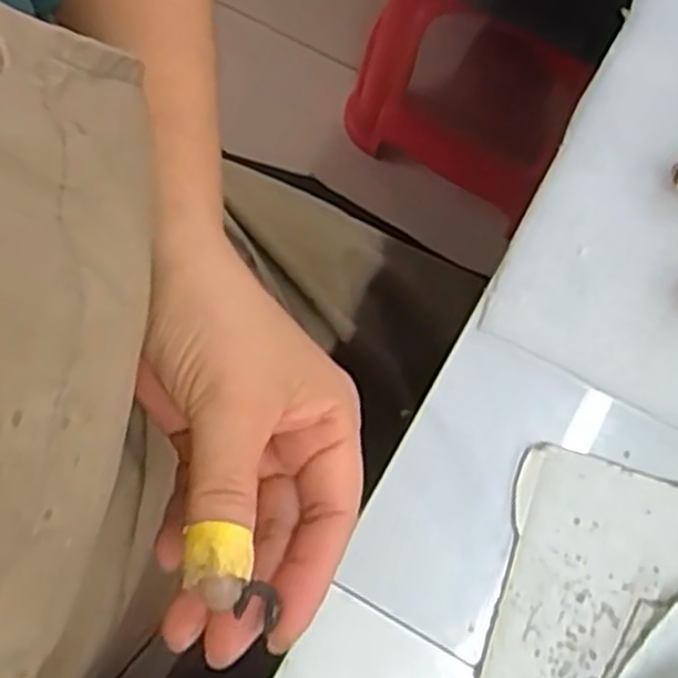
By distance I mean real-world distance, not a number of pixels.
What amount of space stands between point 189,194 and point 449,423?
13.0 cm

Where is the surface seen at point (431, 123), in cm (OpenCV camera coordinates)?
(12.1, -28.2, 106.4)

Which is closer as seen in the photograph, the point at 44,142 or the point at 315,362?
the point at 44,142

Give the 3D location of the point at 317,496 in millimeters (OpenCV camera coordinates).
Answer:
(-7, 51, 270)

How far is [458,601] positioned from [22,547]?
0.17m

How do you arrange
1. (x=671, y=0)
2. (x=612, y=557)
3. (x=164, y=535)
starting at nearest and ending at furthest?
1. (x=164, y=535)
2. (x=612, y=557)
3. (x=671, y=0)

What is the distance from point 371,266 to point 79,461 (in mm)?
307

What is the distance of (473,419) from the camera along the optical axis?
1.044 ft

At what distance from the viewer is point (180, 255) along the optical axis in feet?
0.86

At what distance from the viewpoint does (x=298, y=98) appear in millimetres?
1224

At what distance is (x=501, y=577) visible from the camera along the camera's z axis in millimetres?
311

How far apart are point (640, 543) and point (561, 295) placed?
98mm

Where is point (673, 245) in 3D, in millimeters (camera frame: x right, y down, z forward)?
(136, -38, 332)

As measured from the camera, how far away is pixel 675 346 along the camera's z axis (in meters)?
0.33

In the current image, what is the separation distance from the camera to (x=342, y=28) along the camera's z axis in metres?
1.14

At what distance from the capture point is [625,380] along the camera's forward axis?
1.056ft

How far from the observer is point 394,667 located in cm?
30.3

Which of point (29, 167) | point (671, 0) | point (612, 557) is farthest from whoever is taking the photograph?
point (671, 0)

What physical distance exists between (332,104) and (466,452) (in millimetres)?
972

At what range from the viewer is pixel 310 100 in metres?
1.22

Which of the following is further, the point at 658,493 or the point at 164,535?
the point at 658,493

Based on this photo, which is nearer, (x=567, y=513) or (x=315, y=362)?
(x=315, y=362)

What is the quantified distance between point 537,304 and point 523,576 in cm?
10.4
